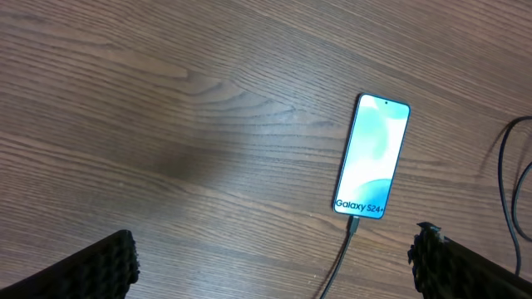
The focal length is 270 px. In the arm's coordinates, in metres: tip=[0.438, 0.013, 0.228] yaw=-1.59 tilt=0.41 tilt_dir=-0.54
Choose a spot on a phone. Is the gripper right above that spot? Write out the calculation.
Phone: pixel (381, 116)
Going straight down, the gripper lands at: (224, 157)
Error right in the picture ≈ 0.195 m
Error up in the picture ≈ 0.051 m
Picture right, in the arm's axes = (cos(yaw), sin(yaw)) = (cos(-1.59), sin(-1.59)) = (-0.019, -1.000)
Picture up, in the arm's axes = (-sin(yaw), cos(yaw)) = (1.000, -0.019)
Move = error right * picture right + error up * picture up = 0.195 * (-0.019, -1.000) + 0.051 * (1.000, -0.019) = (0.047, -0.196) m
Goal = tip + move = (0.438, 0.013) + (0.047, -0.196) = (0.485, -0.183) m
Distance to move = sqrt(0.047^2 + (-0.196)^2) = 0.202 m
Lined up (within 0.02 m)? 0.202 >= 0.02, so no
